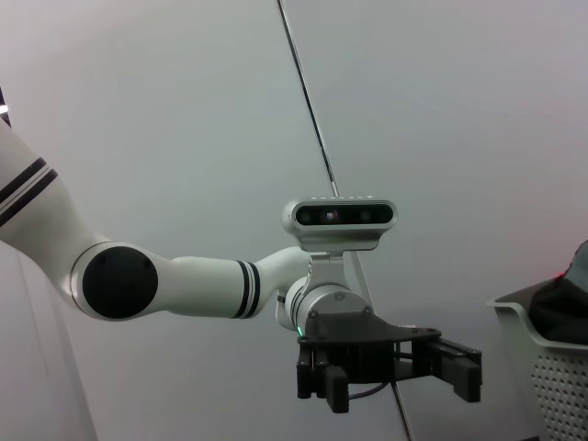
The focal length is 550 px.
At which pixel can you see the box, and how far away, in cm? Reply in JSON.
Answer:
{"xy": [551, 377], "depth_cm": 50.9}

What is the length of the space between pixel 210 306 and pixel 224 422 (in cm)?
25.3

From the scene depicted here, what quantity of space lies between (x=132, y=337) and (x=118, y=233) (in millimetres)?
130

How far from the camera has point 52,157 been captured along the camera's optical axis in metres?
0.711

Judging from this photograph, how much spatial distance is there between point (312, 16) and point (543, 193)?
360 millimetres

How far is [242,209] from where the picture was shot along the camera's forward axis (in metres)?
0.690

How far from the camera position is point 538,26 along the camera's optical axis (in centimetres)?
71.0

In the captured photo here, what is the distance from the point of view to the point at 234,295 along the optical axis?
1.605ft

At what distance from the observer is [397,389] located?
67.8cm

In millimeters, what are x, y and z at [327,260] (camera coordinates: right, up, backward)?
(22, -32, -456)

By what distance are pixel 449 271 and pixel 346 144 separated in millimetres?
202

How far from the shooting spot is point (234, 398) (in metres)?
0.672

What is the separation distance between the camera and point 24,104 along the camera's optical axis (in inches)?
28.44

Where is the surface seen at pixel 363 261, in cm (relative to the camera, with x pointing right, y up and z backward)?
(7.8, -4.9, -68.6)

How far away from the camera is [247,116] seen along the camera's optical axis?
69.7 centimetres
